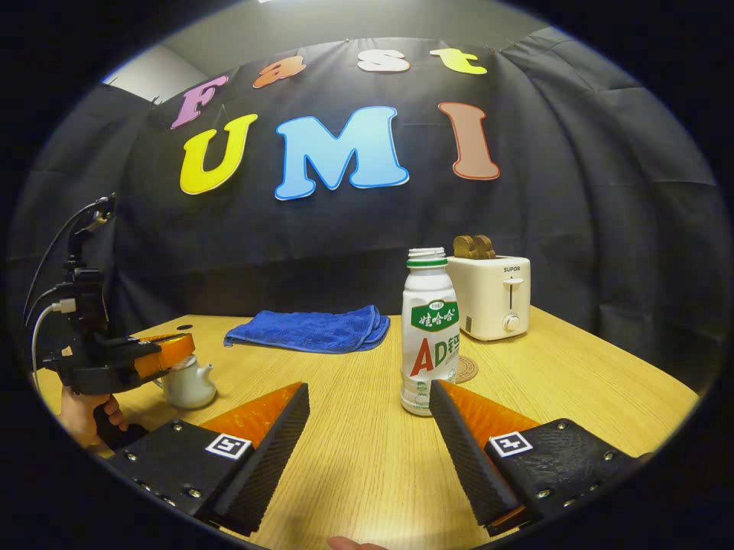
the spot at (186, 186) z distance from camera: 61.9 centimeters.
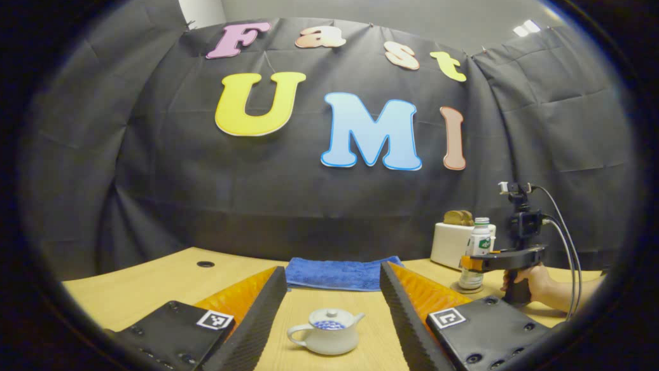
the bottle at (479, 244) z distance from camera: 36.1 centimeters.
